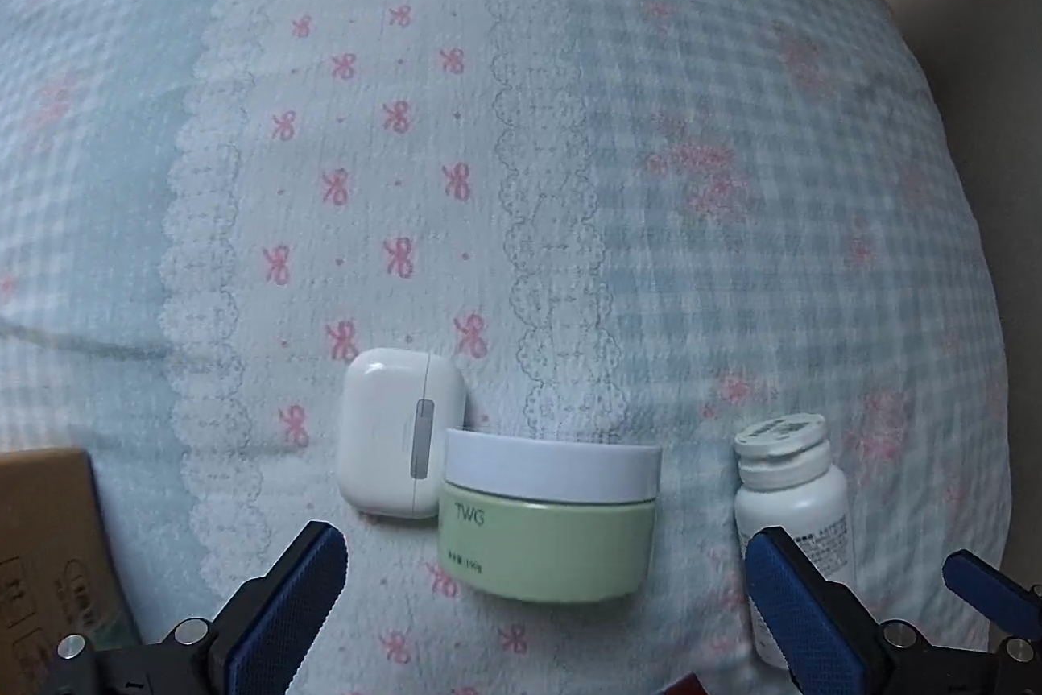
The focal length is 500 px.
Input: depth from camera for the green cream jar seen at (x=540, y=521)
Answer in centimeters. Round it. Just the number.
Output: 13
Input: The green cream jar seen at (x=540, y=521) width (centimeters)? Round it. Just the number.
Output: 6
